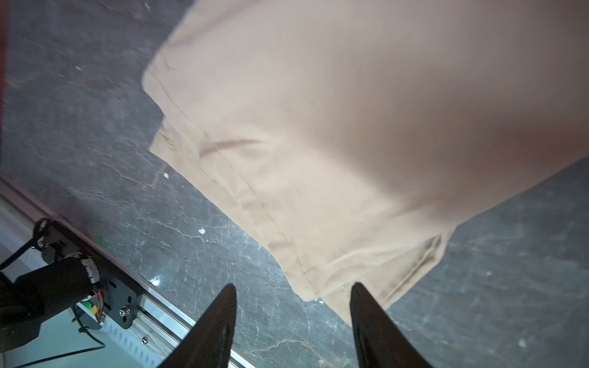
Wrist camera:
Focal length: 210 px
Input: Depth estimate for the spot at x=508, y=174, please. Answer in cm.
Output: 17
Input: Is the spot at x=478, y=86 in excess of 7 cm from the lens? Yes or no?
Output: yes
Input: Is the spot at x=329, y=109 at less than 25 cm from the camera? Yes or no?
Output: yes
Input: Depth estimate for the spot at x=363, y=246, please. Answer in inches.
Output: 8
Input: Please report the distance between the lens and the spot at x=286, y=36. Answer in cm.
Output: 20
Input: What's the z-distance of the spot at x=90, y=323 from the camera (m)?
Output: 0.34
